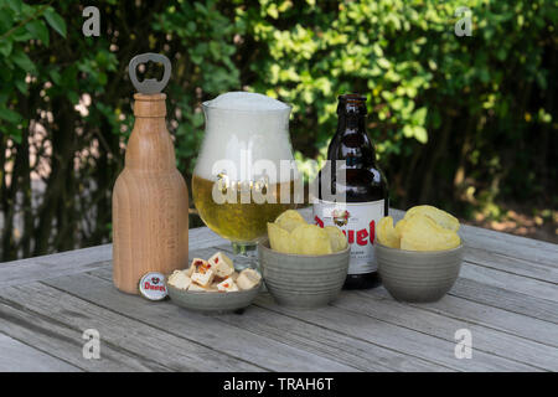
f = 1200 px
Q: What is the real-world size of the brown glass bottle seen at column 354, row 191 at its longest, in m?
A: 0.211m
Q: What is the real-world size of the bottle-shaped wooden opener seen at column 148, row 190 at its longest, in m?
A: 0.255m
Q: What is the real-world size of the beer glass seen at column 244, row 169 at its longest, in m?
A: 0.185m
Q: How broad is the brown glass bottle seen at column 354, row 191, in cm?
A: 7.3cm
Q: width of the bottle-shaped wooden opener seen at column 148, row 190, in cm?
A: 8.0cm
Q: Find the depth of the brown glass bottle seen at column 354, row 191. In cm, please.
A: 129.5cm
